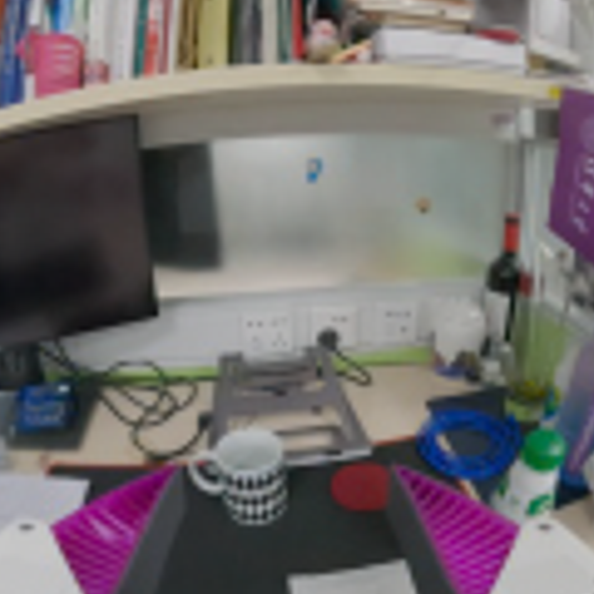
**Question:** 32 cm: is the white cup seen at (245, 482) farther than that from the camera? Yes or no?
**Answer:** yes

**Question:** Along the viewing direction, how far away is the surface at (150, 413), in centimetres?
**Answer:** 68 cm

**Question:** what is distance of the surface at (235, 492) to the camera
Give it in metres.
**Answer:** 0.45 m

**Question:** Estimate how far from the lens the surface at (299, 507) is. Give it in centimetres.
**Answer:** 50 cm

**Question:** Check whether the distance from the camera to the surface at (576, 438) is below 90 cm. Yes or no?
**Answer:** yes

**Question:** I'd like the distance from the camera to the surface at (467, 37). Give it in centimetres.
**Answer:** 39 cm

